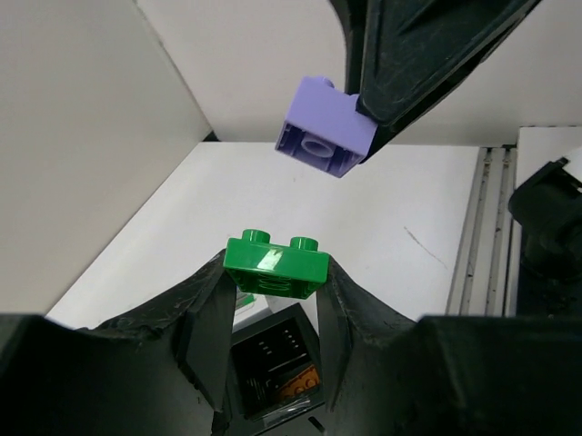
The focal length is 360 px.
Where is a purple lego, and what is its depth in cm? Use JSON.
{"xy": [326, 135], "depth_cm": 12.2}
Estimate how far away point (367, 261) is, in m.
0.550
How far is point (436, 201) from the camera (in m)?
0.590
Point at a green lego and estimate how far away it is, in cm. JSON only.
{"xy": [265, 268], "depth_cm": 10.9}
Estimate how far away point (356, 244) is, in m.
0.577
